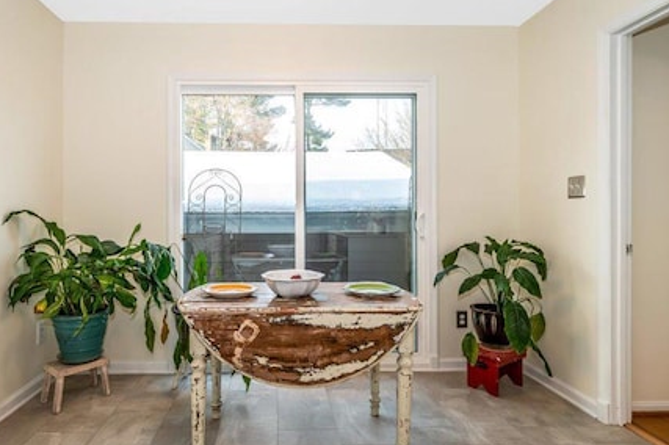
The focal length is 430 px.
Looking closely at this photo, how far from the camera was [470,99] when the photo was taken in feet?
10.00

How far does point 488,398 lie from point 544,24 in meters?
2.26

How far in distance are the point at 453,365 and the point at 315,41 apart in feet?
7.74

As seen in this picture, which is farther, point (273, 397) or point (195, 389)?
point (273, 397)

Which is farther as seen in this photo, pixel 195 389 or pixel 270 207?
pixel 270 207

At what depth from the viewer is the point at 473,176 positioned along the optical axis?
3.07 m

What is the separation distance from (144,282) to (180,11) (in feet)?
5.53

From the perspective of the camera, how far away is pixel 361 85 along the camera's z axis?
295cm

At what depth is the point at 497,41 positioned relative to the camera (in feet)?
10.1

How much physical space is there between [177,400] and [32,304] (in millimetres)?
1034

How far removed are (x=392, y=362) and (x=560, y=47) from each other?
2.17m

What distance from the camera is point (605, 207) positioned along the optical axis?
234cm

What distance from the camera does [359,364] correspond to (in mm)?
1702

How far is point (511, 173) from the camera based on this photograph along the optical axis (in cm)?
310

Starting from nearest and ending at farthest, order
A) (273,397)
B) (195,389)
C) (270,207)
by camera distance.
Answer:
(195,389) < (273,397) < (270,207)

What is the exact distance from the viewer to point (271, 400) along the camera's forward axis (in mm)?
2426

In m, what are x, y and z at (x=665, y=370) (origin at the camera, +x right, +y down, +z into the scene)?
(1.70, 0.77, 2.52)

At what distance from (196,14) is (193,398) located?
2.25 meters

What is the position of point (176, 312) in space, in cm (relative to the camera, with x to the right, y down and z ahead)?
(-96, 54, 251)

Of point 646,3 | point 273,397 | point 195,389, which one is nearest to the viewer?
point 195,389

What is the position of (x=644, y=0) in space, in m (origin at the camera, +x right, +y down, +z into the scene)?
(1.37, -1.00, 2.10)

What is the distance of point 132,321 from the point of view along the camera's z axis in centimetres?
274
